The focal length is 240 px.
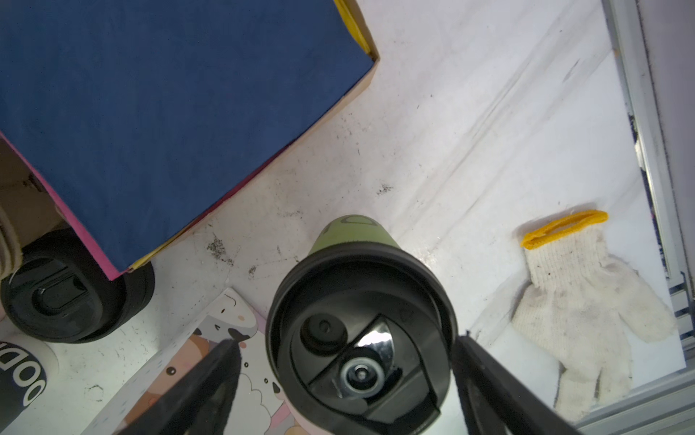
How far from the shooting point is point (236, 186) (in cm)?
15.5

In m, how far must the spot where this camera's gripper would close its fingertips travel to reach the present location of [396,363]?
0.02

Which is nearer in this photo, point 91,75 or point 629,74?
point 91,75

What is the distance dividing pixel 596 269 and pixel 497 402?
9.01 inches

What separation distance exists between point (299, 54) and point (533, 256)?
0.24 metres

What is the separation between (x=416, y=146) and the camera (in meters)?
0.20

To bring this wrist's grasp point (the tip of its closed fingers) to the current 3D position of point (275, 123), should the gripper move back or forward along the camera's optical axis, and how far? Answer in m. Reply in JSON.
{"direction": "forward", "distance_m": 0.050}

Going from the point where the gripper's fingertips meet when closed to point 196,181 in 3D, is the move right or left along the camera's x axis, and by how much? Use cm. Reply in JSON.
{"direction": "left", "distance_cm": 9.3}

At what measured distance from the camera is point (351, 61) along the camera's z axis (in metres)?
0.14

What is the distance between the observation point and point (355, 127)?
19.5 centimetres

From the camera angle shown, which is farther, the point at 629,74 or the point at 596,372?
the point at 596,372

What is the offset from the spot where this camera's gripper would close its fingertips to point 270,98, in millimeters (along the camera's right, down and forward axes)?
(-43, -113, 47)

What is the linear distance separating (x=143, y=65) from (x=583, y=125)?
31.0cm

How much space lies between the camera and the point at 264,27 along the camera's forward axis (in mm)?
134

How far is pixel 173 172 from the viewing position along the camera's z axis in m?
0.15

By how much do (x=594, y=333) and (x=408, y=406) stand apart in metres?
0.24

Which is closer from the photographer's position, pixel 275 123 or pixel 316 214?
pixel 275 123

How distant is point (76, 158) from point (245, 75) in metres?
0.11

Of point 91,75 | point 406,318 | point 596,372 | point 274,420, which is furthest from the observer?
point 596,372

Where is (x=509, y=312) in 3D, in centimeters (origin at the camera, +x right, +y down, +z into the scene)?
(15.9, 8.9, 23.3)

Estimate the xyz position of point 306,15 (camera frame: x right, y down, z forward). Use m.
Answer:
(-0.020, -0.101, 0.134)

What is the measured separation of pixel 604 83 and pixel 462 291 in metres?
0.19

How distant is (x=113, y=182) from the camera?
0.15 metres

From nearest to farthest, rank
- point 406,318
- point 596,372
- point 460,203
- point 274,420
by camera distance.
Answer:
point 406,318 → point 274,420 → point 460,203 → point 596,372

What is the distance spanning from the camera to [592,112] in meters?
0.19

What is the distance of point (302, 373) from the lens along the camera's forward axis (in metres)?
0.10

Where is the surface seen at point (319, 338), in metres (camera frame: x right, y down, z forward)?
(-0.010, 0.048, 0.099)
